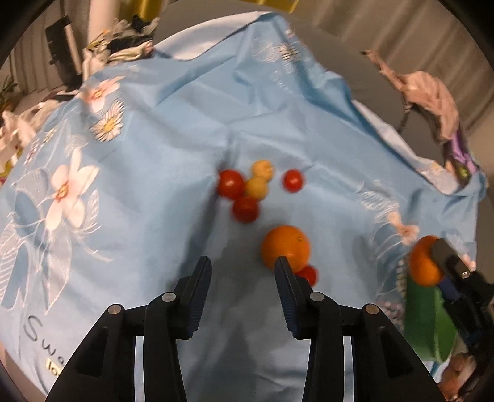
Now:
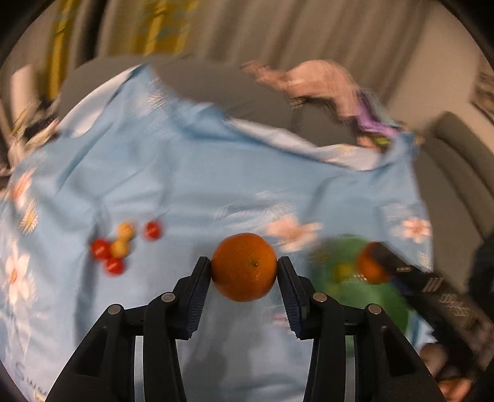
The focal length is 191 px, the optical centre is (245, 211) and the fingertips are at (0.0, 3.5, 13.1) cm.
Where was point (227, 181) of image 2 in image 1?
[351, 157]
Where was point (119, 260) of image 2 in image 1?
[254, 202]
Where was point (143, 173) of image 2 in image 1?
[278, 117]
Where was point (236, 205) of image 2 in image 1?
[367, 184]
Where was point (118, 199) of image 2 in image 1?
[252, 133]
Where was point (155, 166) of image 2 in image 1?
[291, 114]
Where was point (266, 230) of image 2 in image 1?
[386, 218]
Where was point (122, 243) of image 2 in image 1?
[263, 183]
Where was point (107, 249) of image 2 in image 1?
[242, 185]
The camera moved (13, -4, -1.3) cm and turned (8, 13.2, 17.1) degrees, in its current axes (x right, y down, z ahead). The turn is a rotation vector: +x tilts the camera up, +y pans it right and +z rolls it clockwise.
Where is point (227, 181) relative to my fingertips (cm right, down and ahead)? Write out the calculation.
Match in image 1: (351, 157)
Lens distortion: too large to triangulate
Depth by eye ≈ 38.0 cm
Right of the camera = (x - centre x) · depth / focal length = (227 - 245) · 38.0 / 191 = -3.6 cm
Down from the camera = (y - centre y) · depth / focal length = (181 - 211) · 38.0 / 191 = -6.0 cm
Offset = (right, down, depth) - fingertips = (-3.6, -6.0, 38.0) - (0.0, 3.5, 13.1) = (-3.6, -9.5, 24.9) cm
Between the fingers? no
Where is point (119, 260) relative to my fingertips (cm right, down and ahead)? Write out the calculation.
Match in image 1: (254, 202)
Lens distortion: too large to triangulate
Depth by eye ≈ 19.9 cm
Right of the camera ≈ -16.2 cm
Down from the camera ≈ 6.2 cm
Offset = (right, down, depth) - fingertips = (-16.2, 6.2, 19.9) - (0.0, 3.5, 13.1) = (-16.2, 2.7, 6.8) cm
Between the fingers? no
